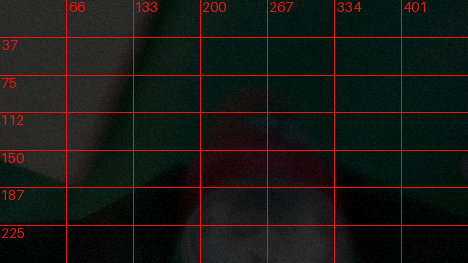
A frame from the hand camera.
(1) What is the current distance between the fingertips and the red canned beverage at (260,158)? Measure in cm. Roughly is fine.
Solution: The red canned beverage at (260,158) lies roughly 4 cm from the fingertips.
